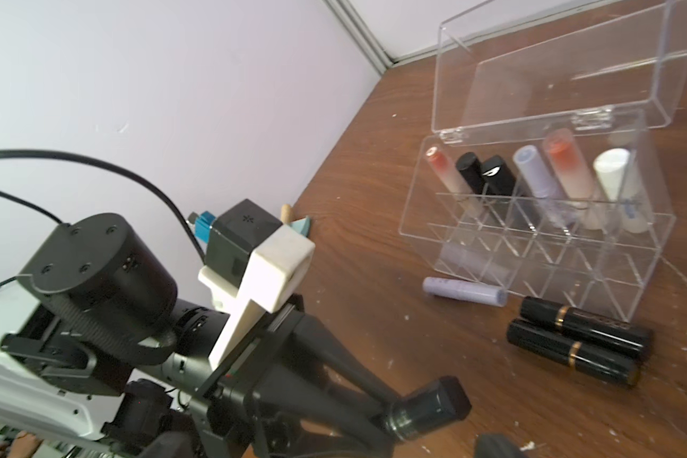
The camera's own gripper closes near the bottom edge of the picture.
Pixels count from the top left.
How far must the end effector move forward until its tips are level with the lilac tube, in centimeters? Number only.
22.7

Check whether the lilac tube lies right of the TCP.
yes

